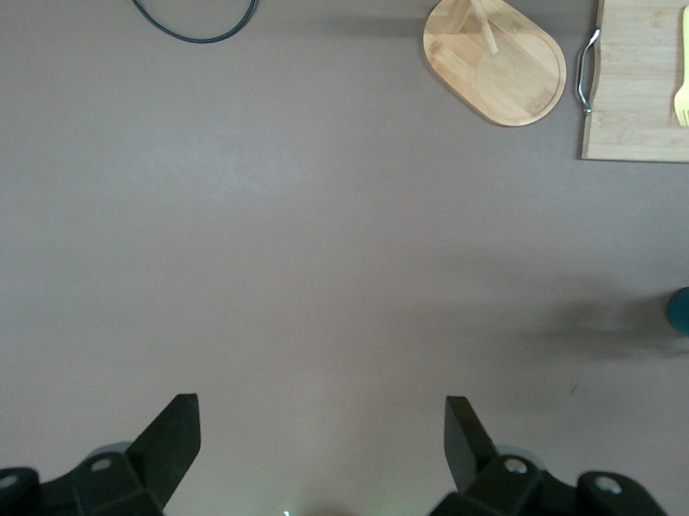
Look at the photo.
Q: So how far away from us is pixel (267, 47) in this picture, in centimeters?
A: About 60.4 centimeters
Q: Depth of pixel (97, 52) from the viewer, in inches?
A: About 24.1 inches
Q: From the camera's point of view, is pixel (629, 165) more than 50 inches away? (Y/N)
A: N
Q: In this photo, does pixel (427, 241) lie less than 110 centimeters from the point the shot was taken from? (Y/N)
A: Y
